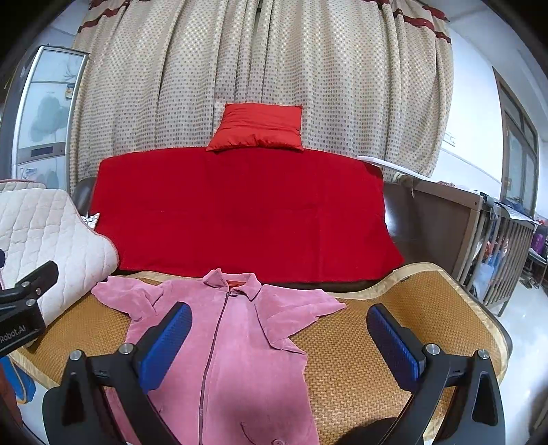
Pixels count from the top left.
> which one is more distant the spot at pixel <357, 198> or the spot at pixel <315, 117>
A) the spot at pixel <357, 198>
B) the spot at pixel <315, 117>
B)
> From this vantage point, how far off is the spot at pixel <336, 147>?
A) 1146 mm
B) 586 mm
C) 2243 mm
A)
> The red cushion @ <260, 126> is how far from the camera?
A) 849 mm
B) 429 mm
A)
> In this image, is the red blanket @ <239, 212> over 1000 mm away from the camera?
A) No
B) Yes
A)
